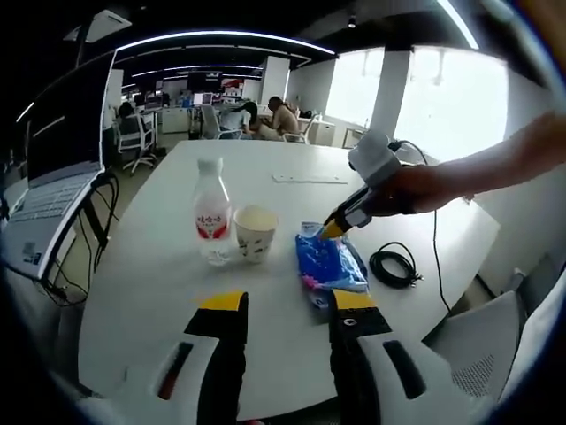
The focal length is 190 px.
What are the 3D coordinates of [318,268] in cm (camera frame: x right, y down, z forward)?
(5.0, 9.5, 29.3)

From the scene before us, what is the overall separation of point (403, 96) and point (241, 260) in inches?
129.59

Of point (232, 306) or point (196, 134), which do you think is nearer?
point (232, 306)

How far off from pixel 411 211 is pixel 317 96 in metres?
5.38

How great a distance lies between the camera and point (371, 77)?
9.215ft

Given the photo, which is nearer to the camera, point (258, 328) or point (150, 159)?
point (258, 328)

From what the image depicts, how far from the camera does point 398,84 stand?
7.085 feet

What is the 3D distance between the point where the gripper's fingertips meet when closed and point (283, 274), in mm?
183

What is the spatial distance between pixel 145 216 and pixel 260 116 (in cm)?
284.9

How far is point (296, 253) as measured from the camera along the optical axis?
34.4 cm

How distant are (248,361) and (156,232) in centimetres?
30.2

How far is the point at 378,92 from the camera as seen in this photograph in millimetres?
2604

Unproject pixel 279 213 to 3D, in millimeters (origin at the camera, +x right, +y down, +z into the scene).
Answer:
(-22, 7, 449)

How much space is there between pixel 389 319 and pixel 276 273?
0.21 m

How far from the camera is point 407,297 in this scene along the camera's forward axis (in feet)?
0.89

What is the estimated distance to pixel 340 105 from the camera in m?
3.84

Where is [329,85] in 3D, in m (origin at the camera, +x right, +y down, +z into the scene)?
(1.081, -3.294, 4.032)

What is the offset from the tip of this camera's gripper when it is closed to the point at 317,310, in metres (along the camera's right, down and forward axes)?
(0.046, 0.097, 0.122)

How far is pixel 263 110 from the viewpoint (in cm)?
344.5

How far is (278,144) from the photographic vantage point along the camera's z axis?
3.457 ft

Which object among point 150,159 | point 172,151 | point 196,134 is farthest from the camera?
point 196,134

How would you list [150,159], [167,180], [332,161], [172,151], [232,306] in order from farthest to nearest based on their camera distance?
[150,159]
[332,161]
[172,151]
[167,180]
[232,306]

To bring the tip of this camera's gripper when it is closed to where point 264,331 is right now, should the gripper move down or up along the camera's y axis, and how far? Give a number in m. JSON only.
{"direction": "down", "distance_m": 0.108}

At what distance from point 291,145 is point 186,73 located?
6.30 metres

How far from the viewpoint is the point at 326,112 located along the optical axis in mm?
4313

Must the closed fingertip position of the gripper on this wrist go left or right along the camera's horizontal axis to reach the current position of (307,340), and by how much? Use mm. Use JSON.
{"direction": "right", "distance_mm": 28}

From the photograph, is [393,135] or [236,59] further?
[236,59]
